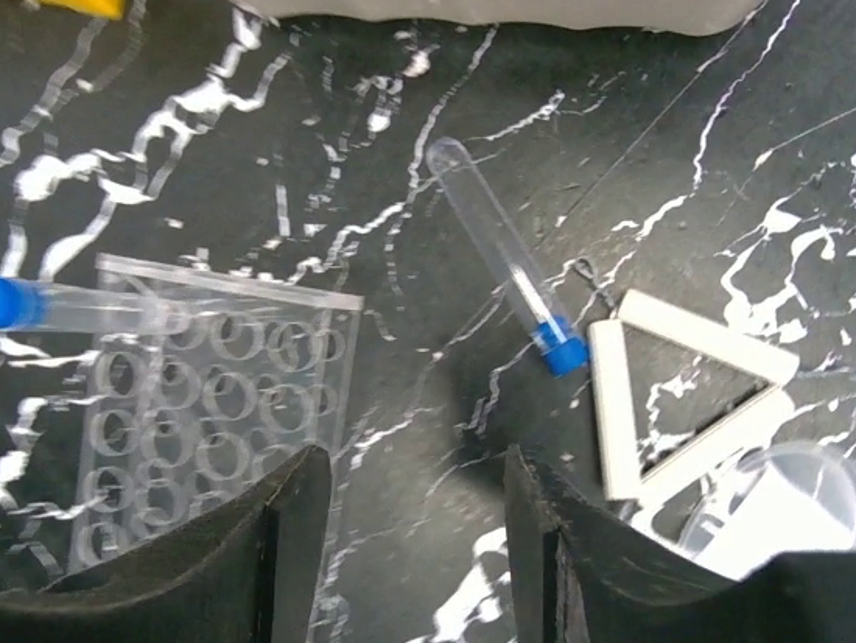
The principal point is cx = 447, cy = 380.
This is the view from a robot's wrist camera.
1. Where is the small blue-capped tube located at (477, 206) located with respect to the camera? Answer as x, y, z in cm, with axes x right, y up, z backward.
(0.9, 5.7, -22.0)
